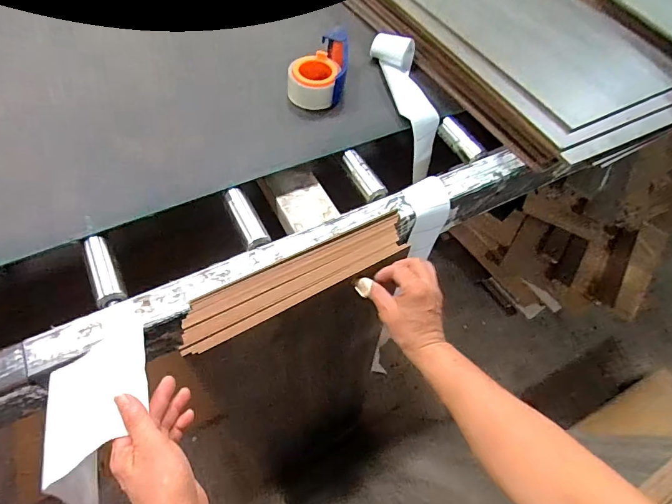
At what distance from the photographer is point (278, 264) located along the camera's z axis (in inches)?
20.34

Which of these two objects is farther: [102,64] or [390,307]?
[102,64]

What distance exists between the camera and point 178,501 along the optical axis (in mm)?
289

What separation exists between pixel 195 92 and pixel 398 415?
1031 millimetres

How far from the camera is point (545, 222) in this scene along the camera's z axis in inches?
54.84

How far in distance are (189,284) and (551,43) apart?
0.732 m

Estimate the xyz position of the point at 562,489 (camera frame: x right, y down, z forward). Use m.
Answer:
(0.164, 0.174, 0.314)

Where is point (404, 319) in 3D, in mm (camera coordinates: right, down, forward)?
(74, 74, 453)

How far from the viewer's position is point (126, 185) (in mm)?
569

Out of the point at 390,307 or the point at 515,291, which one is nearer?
the point at 390,307

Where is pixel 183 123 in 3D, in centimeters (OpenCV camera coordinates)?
(-27.3, -22.9, 68.5)

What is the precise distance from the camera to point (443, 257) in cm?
156.3

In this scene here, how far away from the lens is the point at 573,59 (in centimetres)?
72.2

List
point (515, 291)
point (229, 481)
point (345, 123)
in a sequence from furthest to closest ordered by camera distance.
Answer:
1. point (515, 291)
2. point (229, 481)
3. point (345, 123)

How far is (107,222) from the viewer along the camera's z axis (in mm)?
520

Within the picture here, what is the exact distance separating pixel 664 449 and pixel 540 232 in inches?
38.99

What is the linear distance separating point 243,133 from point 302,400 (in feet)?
2.889

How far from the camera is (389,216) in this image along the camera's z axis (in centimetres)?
55.7

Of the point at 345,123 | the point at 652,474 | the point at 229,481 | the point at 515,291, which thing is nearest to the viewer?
the point at 652,474

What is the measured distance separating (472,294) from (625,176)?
0.663 metres

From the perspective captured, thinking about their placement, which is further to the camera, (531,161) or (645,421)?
(645,421)

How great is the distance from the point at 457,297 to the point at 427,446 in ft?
2.696

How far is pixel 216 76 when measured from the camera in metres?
0.717
